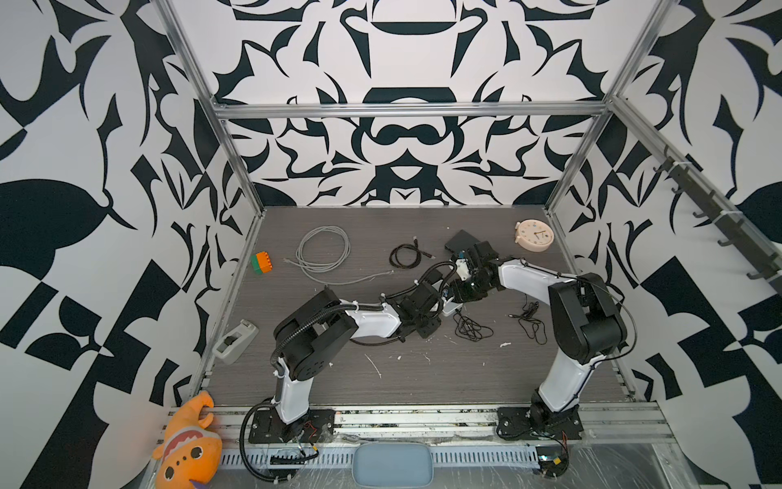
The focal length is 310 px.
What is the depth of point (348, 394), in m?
0.805
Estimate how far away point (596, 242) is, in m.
1.024
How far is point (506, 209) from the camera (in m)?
1.267
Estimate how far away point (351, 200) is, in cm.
127.1
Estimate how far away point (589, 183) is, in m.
1.061
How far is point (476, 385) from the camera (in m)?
0.819
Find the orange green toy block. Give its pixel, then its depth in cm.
(261, 262), 105.5 cm
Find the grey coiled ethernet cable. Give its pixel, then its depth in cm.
(309, 267), 104.9 cm
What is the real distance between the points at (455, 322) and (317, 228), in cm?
59.2
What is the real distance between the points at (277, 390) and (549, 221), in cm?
113.4
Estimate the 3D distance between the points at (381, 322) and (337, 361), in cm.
32.6
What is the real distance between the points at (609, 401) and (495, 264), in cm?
48.8
